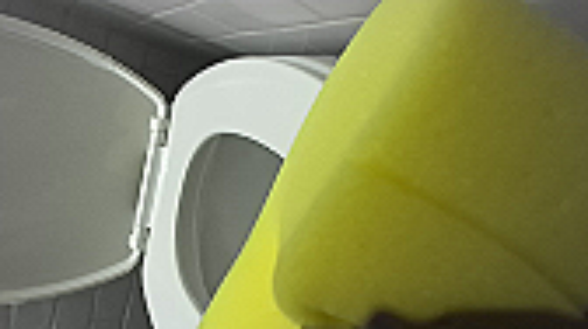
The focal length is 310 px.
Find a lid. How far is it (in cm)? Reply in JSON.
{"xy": [82, 110], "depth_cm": 43.7}
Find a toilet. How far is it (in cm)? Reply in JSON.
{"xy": [138, 176], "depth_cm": 47.9}
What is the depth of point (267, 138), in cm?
29.0
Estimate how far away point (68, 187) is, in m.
0.44
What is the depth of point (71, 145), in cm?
43.9
